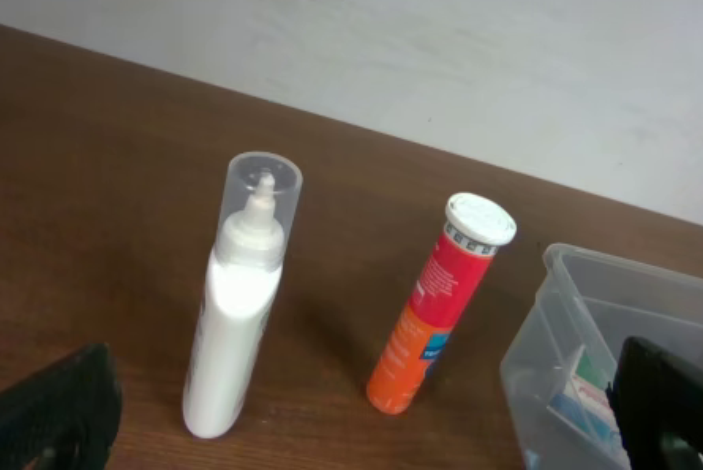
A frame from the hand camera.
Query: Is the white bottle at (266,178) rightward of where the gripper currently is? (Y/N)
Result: N
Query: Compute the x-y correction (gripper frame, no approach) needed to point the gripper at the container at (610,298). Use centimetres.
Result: It's 15.4 centimetres right and 13.6 centimetres down in the gripper's frame.
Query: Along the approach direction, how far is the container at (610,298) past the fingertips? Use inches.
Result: The container at (610,298): 7.6 inches.
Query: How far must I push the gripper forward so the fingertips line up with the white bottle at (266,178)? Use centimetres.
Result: 11.1 centimetres in the pointing direction.
